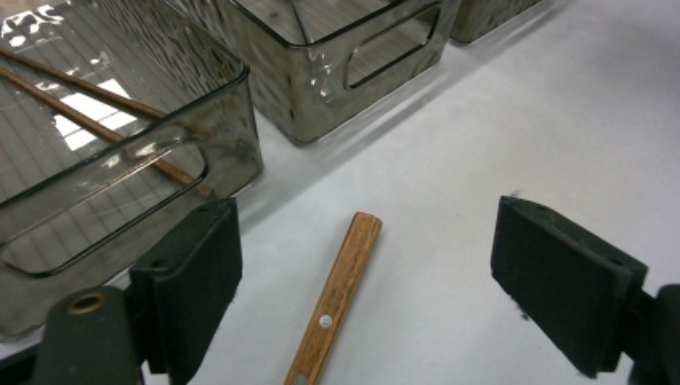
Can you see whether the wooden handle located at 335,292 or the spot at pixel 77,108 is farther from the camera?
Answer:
The spot at pixel 77,108
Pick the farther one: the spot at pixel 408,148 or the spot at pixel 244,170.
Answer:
The spot at pixel 408,148
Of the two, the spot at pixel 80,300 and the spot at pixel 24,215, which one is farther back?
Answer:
The spot at pixel 24,215
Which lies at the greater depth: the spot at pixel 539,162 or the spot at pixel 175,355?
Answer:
The spot at pixel 539,162
